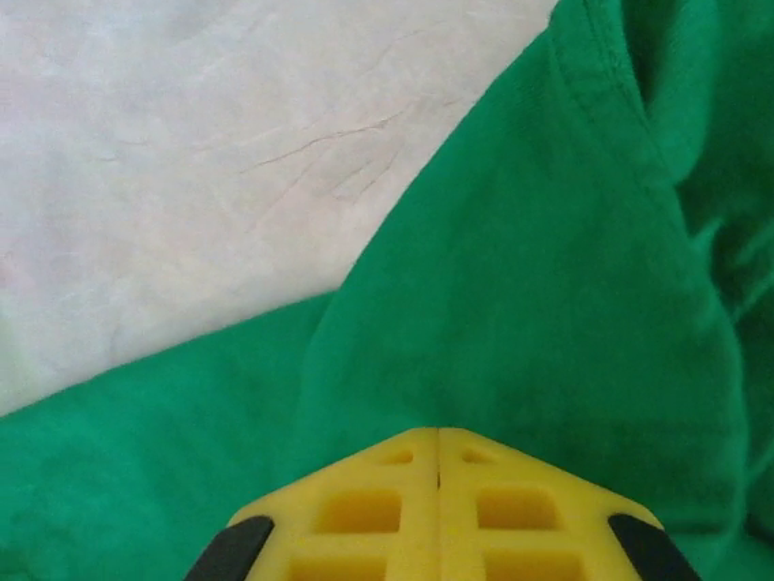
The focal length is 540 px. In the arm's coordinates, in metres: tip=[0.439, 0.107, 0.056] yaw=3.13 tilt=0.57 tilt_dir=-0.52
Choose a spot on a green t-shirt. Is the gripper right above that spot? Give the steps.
Green t-shirt: at (545, 336)
Where the gripper would land: (489, 406)
Offset right in the image ≈ 0.011 m
Offset up in the image ≈ 0.017 m
Image right, in the arm's axes = (cos(yaw), sin(yaw)) = (cos(3.13), sin(3.13)) = (-1.000, 0.012)
Image up, in the arm's axes = (-sin(yaw), cos(yaw)) = (-0.012, -1.000)
Move = offset right * image right + offset up * image up = 0.011 * (-1.000, 0.012) + 0.017 * (-0.012, -1.000) = (-0.011, -0.017) m
Target = tip + move = (0.439, 0.107) + (-0.011, -0.017) = (0.428, 0.090) m
Length of the move = sqrt((-0.011)^2 + (-0.017)^2) = 0.02025 m
Lined up (within 0.02 m)? 0.02025 >= 0.02, so no
